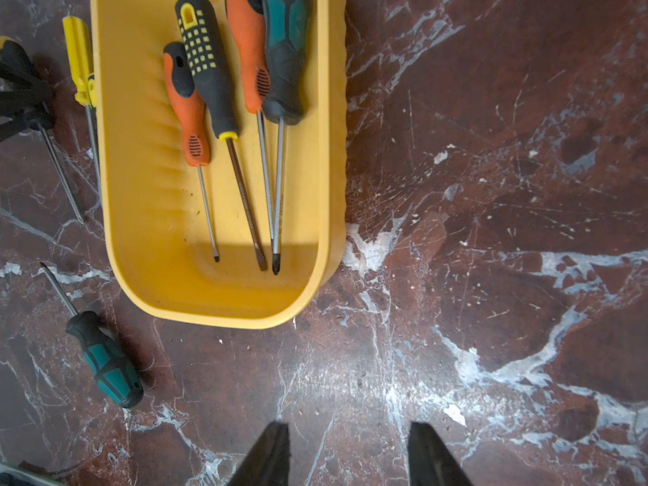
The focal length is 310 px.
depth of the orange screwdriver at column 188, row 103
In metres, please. Depth: 0.233 m.
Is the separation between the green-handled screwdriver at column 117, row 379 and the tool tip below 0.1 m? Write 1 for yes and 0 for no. 0
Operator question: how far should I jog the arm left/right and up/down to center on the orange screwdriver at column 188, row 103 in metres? 0.122 m left and 0.081 m up, roughly.
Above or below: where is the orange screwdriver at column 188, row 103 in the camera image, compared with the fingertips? In the camera image, the orange screwdriver at column 188, row 103 is above the fingertips.
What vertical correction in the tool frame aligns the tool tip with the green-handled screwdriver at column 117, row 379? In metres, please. It's 0.129 m down in the gripper's frame.
